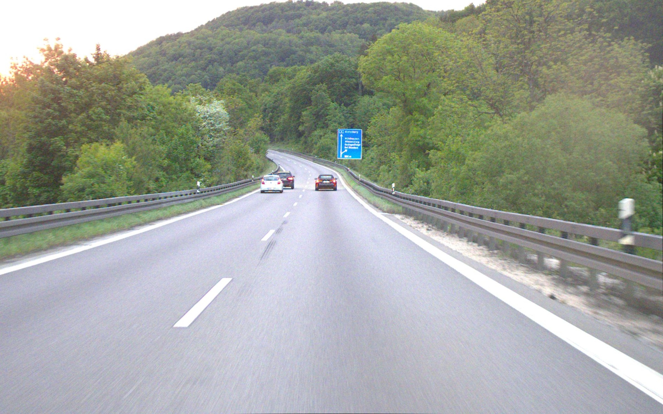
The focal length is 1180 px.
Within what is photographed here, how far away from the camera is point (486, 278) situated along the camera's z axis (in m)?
18.8

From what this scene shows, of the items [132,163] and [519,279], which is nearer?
[519,279]

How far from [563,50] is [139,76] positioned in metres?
26.8

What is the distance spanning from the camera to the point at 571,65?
73.2m

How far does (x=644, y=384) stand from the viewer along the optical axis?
30.2 feet

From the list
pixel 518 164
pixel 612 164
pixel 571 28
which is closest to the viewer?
pixel 612 164

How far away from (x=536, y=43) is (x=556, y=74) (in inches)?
181

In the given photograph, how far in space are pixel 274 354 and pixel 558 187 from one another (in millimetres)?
51851

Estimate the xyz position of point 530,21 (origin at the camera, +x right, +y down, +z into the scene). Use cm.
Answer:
(1304, -1172, 7686)

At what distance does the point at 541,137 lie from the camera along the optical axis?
2435 inches

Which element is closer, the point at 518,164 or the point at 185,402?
the point at 185,402

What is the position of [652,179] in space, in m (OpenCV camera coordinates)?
(16.41, -1.17, 60.04)

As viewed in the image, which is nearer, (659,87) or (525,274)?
(525,274)

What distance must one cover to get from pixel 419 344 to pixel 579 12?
68968mm

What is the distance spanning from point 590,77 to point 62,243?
53417mm

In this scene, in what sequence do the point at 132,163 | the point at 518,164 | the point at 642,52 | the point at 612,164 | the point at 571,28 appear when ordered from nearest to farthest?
the point at 132,163
the point at 612,164
the point at 518,164
the point at 642,52
the point at 571,28

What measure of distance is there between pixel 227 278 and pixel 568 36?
63727 mm

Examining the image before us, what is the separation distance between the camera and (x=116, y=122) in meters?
70.6

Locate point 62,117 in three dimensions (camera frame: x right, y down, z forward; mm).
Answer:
(-15697, -4966, 69635)

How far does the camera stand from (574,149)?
66.5 meters

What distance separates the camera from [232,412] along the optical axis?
7976 millimetres

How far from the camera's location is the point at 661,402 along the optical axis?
27.8ft

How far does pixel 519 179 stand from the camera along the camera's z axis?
62066 mm
